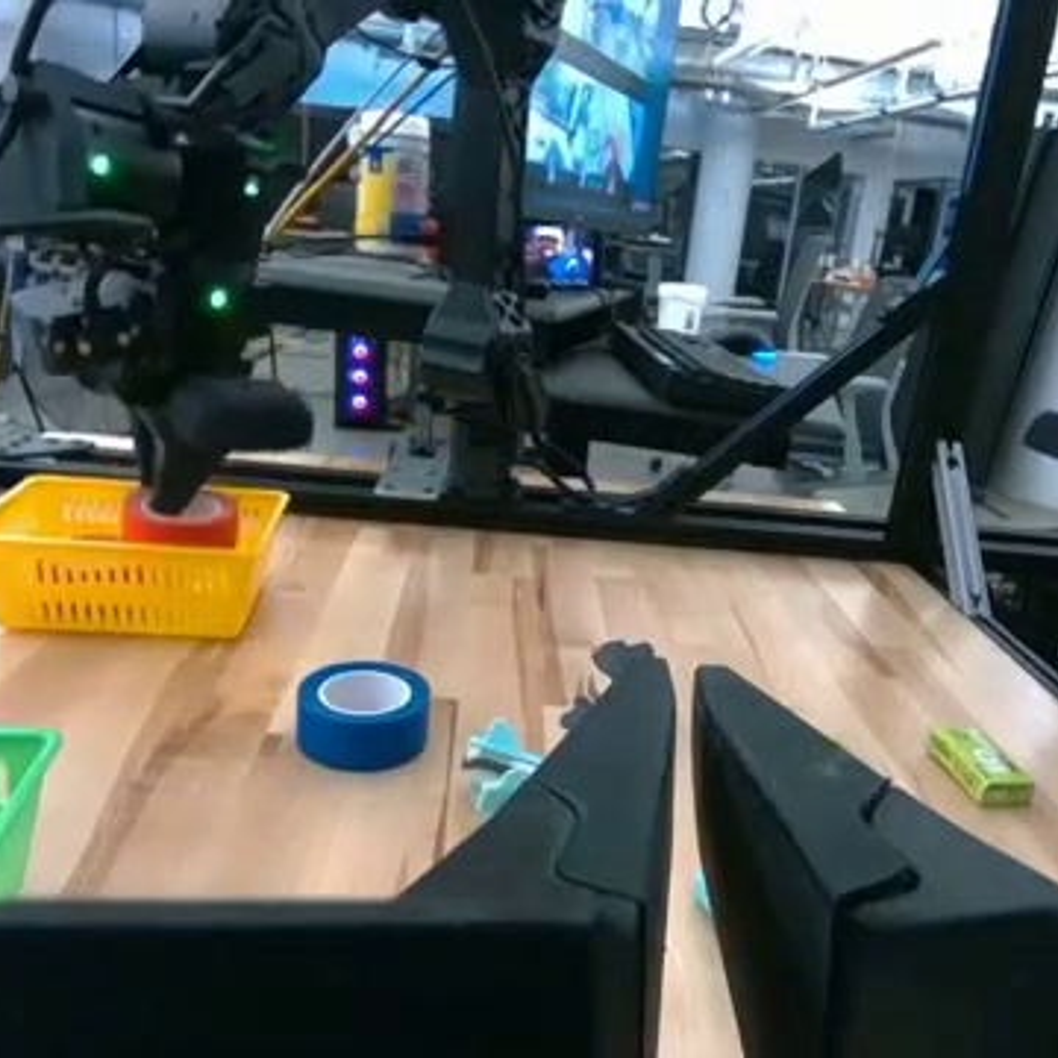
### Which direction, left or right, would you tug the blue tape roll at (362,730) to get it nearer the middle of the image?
Right

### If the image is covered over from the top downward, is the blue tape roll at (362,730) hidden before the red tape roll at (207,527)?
No

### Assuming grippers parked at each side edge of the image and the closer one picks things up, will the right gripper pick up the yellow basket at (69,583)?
No

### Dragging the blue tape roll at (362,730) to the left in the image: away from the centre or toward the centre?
Away from the centre

